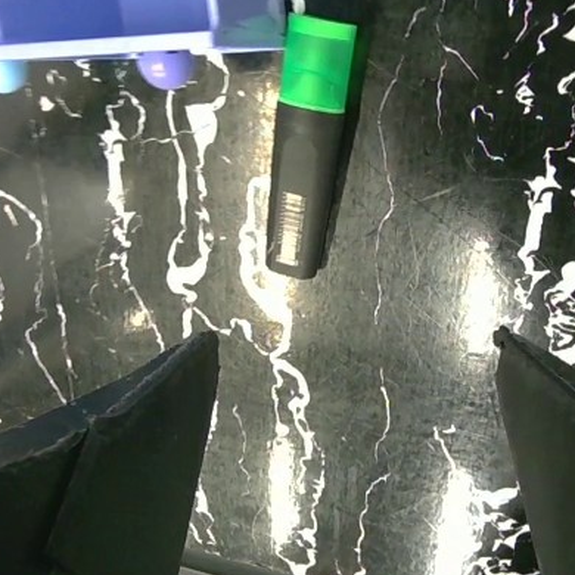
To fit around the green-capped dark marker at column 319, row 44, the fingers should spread 3 centimeters.
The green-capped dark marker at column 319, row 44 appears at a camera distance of 21 centimeters.
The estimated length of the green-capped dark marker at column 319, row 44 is 10 centimeters.
